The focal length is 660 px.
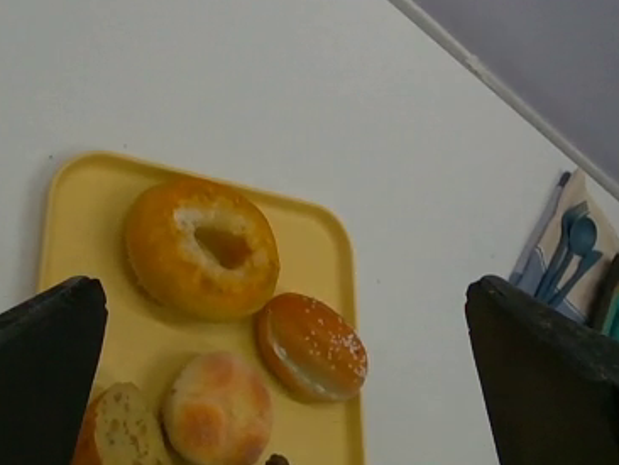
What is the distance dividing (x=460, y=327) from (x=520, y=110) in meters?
0.292

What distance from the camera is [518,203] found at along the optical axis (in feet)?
2.194

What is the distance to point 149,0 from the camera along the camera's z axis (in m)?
0.448

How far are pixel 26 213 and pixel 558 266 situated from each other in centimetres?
50.8

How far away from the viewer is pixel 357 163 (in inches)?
21.03

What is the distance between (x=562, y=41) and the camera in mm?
669

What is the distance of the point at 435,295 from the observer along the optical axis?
0.550 meters

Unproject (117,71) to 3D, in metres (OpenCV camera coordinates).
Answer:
(-0.122, -0.102, 0.416)

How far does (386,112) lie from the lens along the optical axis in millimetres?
578

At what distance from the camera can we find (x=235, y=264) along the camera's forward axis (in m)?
0.388

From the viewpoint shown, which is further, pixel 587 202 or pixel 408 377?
pixel 587 202

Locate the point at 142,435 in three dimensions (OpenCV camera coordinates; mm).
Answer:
(-84, 102, 335)

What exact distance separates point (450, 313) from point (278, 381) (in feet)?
0.634

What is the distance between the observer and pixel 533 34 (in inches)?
26.36

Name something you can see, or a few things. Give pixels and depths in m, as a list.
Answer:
- bun (310, 344): 0.406 m
- roll (217, 413): 0.352 m
- bagel (202, 246): 0.384 m

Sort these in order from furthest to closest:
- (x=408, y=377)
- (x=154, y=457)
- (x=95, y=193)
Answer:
(x=408, y=377) > (x=95, y=193) > (x=154, y=457)

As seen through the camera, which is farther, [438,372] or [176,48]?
[438,372]

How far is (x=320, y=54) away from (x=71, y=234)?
10.65 inches
